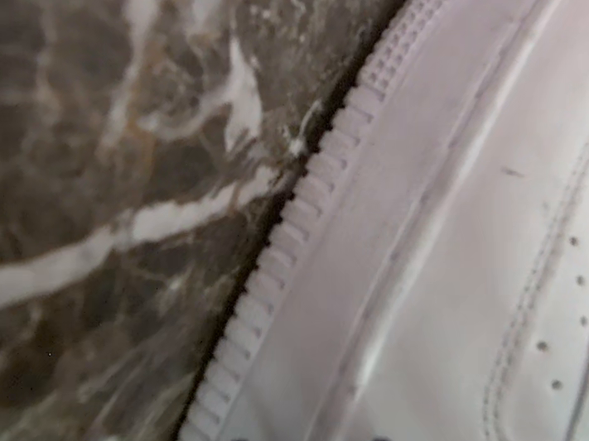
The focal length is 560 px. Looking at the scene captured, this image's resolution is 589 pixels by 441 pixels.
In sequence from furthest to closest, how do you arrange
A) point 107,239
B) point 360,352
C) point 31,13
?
point 360,352, point 107,239, point 31,13

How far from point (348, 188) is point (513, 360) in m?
0.04

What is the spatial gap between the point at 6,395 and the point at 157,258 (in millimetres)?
24

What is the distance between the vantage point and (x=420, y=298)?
9.7 centimetres

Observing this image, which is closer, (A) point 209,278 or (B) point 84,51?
(B) point 84,51

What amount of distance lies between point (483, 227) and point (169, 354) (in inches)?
2.32

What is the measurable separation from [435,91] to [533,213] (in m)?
0.03

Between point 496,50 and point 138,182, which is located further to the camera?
point 496,50

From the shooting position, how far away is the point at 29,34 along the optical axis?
0.04 meters

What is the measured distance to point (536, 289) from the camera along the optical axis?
100mm

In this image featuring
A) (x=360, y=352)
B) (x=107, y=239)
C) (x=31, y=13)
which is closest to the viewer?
(x=31, y=13)

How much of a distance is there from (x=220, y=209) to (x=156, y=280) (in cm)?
1.5

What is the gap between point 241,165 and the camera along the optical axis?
8.9 cm

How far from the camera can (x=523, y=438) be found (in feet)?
0.33

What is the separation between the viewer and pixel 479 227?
0.10 meters

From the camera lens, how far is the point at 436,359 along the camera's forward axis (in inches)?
3.85

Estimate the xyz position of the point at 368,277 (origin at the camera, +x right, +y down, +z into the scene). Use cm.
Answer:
(1.3, 0.9, 9.8)

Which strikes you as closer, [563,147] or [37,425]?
[37,425]

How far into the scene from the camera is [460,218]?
9.8cm

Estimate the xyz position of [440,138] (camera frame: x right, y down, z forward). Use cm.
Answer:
(2.6, -1.4, 9.8)

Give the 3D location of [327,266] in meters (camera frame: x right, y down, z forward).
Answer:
(0.006, 0.007, 0.101)

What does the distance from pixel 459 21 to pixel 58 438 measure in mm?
93

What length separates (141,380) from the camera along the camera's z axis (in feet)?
0.31
